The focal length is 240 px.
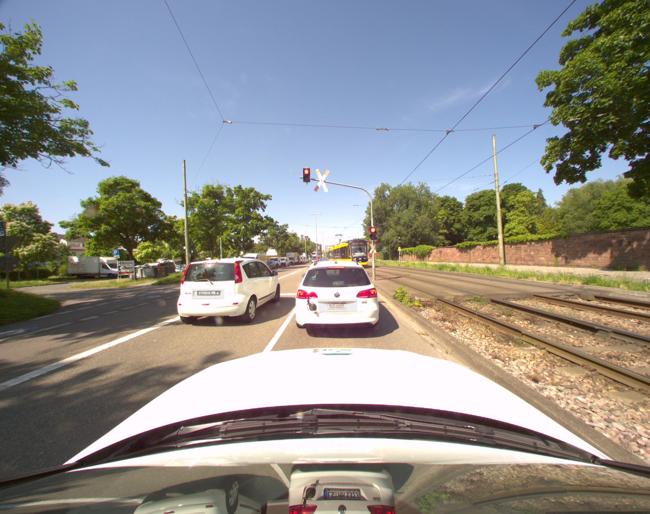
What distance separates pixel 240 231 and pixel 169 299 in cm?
2648

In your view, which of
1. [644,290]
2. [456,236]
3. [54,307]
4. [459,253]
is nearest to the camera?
[644,290]

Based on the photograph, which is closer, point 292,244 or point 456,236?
point 292,244

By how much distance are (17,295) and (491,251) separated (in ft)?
98.2

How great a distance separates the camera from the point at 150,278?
25.6 meters

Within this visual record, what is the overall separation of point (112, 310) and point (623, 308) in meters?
15.3

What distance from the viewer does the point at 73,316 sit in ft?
25.9

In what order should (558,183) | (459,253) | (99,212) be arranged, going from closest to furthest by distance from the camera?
(558,183) → (99,212) → (459,253)

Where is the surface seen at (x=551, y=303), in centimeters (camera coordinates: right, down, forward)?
(641, 135, 703)

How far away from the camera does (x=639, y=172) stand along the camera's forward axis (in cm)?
1032

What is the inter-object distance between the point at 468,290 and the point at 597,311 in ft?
10.5

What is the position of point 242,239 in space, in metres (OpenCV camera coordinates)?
(-13.28, -2.39, 37.03)

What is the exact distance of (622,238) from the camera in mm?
12156

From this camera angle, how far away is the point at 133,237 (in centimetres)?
2452

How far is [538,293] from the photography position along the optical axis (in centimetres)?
799

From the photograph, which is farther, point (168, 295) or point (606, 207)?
point (606, 207)

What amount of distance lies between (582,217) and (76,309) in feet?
288

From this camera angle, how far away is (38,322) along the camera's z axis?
731 cm

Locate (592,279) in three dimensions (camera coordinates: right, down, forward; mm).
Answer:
(9101, 835, 8419)

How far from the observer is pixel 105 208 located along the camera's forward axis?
1971 cm

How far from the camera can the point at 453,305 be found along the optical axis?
22.2 ft

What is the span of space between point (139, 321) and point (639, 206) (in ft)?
244
